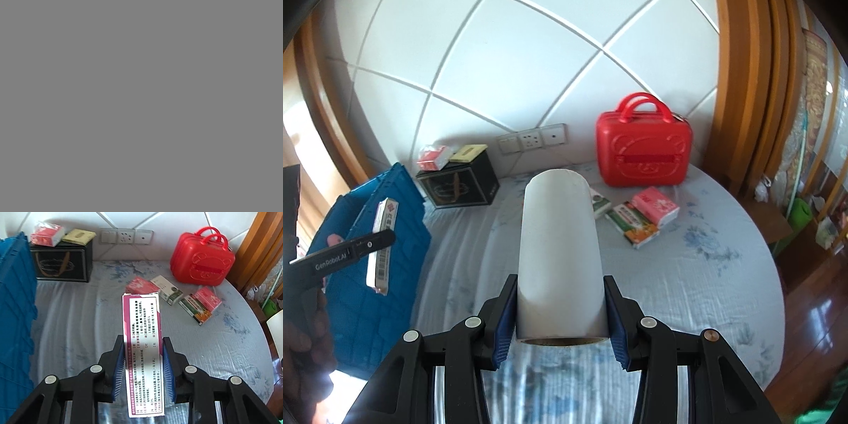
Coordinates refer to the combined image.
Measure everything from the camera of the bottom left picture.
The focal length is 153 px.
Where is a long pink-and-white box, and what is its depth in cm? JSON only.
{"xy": [142, 347], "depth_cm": 10.7}
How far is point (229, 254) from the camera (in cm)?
60.4
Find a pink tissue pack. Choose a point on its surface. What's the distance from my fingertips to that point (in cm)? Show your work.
Where the fingertips would meet: at (141, 342), depth ≈ 13.1 cm
Pink tissue pack: at (141, 285), depth ≈ 58.5 cm
Forward = object depth − fingertip depth = 58.5 − 13.1 = 45.4 cm
Right of the fingertips ≈ -0.1 cm
Down from the fingertips ≈ -9.9 cm
Distance = √(forward² + right² + down²) = √(45.4² + (-0.1)² + (-9.9)²) = 46.5 cm
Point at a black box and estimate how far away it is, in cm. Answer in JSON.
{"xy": [63, 263], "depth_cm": 51.9}
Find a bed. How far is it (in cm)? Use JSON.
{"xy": [83, 322], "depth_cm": 49.7}
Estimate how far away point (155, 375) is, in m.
0.102
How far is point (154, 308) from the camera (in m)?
0.115
